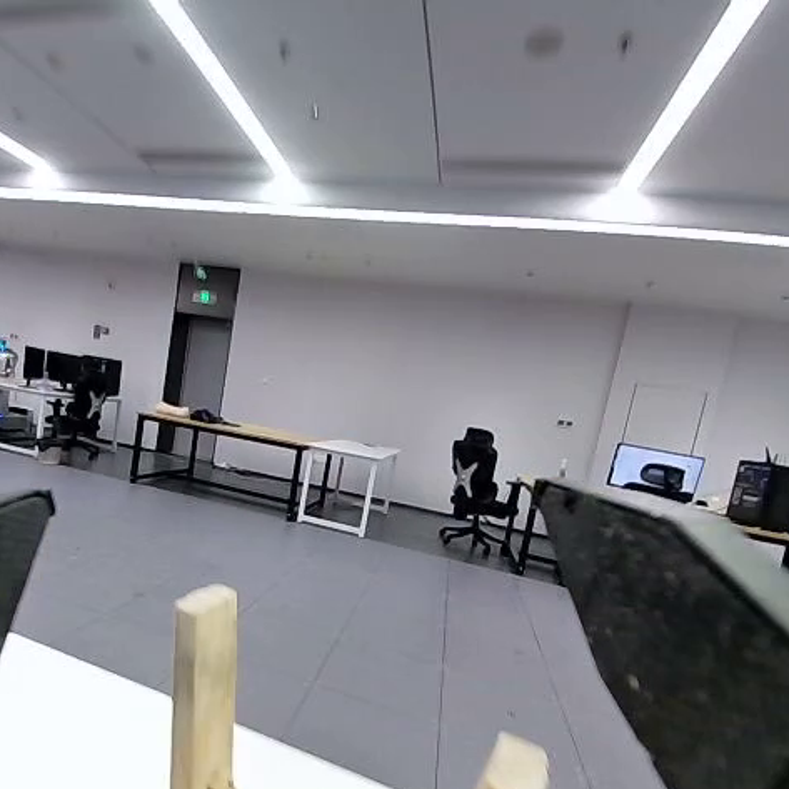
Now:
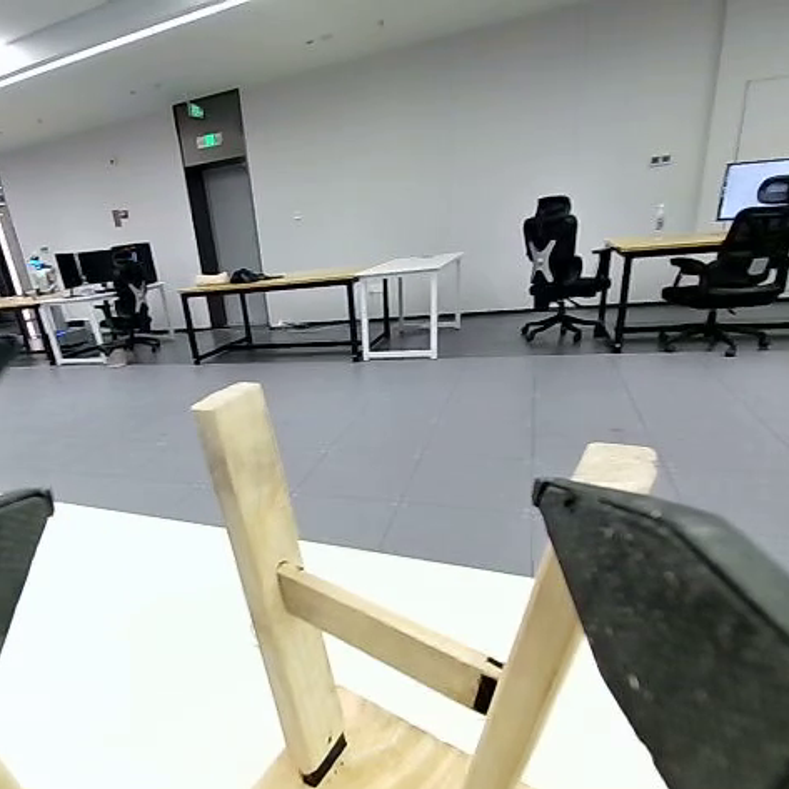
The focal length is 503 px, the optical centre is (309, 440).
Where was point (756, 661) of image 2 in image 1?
on the gripper
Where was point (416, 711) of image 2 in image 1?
out of view
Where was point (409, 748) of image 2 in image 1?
out of view
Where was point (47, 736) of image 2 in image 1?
out of view
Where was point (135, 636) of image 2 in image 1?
out of view
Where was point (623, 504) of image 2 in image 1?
on the gripper
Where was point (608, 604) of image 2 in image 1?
on the gripper
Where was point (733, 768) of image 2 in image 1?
on the gripper
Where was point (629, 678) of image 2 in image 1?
on the gripper
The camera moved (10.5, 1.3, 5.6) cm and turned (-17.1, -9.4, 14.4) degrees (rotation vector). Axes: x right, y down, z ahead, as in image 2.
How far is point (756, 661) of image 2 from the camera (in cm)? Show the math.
Match in image 1: it moves with the camera, so can't triangulate
Estimated depth ≈ 5.5 cm
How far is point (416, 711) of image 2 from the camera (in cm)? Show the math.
Match in image 1: out of view, so can't triangulate
Estimated depth ≈ 31.1 cm
